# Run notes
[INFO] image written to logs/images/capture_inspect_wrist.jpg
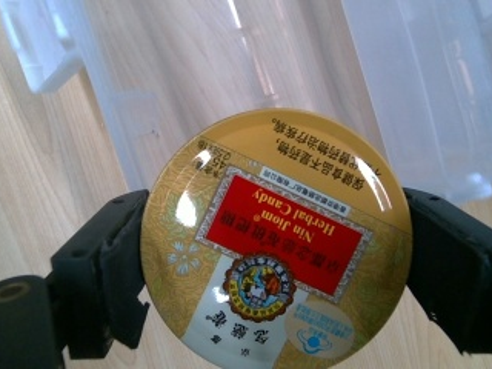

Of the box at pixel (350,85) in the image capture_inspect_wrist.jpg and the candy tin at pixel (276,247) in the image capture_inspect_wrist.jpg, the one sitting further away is the box.
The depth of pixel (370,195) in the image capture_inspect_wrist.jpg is 3.2 inches.
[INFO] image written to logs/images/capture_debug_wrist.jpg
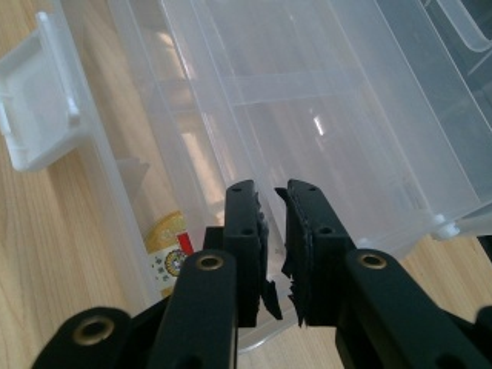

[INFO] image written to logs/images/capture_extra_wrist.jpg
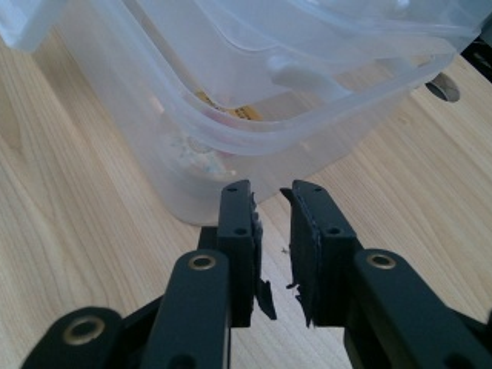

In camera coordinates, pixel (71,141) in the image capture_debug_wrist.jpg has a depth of 6.6 inches.
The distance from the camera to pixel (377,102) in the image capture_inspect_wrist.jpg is 10.9 inches.
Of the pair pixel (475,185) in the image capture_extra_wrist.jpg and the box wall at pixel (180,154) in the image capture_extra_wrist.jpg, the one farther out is pixel (475,185) in the image capture_extra_wrist.jpg.
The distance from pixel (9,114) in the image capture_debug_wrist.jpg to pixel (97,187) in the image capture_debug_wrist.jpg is 3.0 inches.
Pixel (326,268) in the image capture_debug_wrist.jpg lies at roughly 3.1 inches from the camera.
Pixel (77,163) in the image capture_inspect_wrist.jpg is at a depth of 8.9 inches.
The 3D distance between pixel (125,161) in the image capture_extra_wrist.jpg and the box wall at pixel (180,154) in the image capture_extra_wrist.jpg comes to 1.7 inches.
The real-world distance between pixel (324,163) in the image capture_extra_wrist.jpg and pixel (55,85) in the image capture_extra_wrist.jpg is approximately 7.8 inches.
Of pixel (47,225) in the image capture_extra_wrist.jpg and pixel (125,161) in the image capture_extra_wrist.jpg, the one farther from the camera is pixel (125,161) in the image capture_extra_wrist.jpg.
